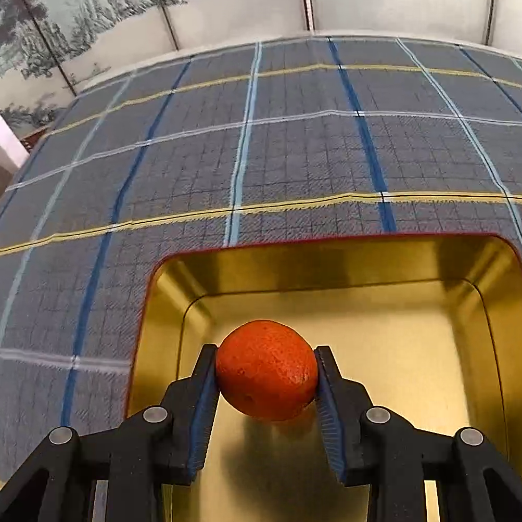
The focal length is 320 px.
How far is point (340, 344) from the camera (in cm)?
15.8
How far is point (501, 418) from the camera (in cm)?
11.9
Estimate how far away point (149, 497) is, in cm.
5.0
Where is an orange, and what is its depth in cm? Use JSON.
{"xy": [267, 368], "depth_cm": 10.0}
